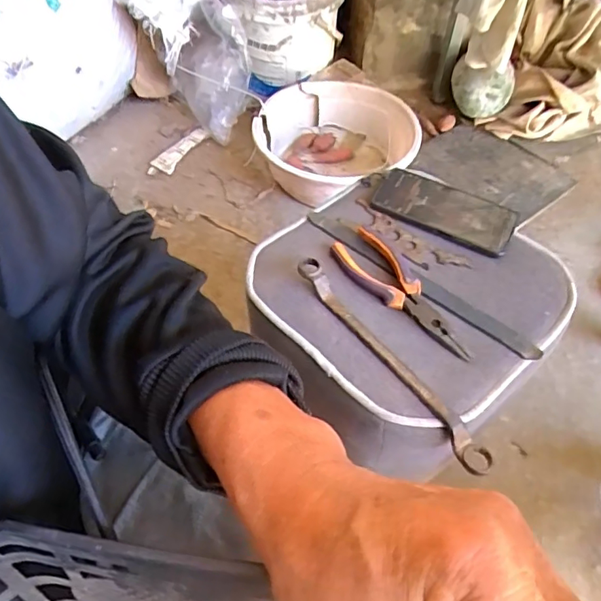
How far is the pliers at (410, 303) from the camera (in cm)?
53.8
